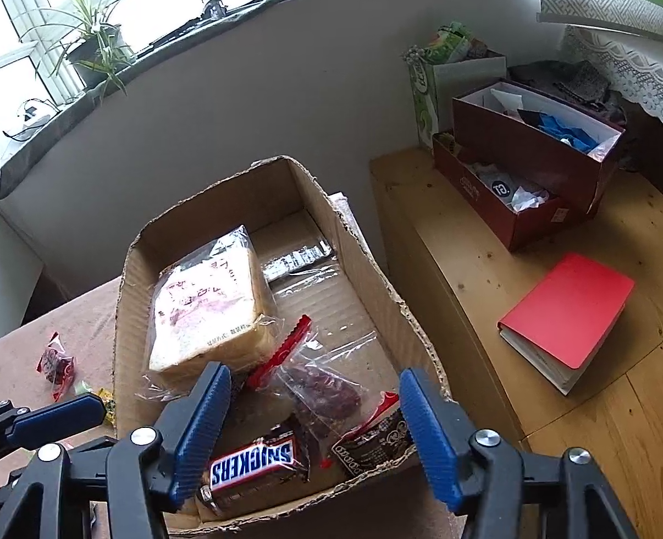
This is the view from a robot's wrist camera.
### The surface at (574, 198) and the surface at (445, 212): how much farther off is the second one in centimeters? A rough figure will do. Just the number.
18

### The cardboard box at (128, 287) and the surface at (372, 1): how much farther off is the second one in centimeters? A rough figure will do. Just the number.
29

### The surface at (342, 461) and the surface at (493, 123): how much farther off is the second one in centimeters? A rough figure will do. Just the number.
35

